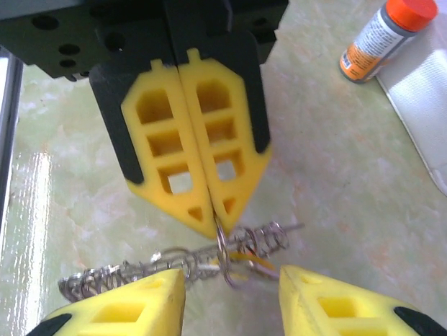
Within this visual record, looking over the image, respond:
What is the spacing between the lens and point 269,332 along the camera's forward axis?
24.1cm

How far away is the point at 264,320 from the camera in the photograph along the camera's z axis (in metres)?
0.243

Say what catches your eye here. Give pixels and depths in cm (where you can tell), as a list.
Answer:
- brassy key [253,257]
- keyring [222,249]
- bottle [383,37]: 32.2 cm
- tabletop [340,184]: 31.6 cm

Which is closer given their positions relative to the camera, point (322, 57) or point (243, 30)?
point (243, 30)

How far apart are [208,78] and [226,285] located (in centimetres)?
20.6

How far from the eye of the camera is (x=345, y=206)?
0.307m

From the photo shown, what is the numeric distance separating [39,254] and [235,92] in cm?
22.2

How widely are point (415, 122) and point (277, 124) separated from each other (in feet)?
0.616

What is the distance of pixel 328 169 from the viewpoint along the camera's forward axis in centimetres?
32.0

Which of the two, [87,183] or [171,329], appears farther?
[87,183]

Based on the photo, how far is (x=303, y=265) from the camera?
270mm

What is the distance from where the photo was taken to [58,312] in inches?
2.60

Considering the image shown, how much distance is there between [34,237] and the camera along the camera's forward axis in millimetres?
228

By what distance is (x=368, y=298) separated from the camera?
0.067m

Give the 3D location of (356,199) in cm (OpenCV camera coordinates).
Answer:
(15.1, 3.6, 31.3)

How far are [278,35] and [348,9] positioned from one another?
15.9 cm

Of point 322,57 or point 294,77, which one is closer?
point 294,77

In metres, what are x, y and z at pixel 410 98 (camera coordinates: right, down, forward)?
(0.242, -0.090, 0.356)
